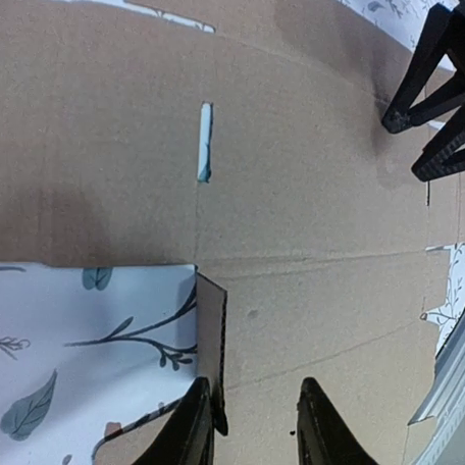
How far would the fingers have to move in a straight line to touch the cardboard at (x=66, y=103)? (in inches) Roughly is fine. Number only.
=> 4
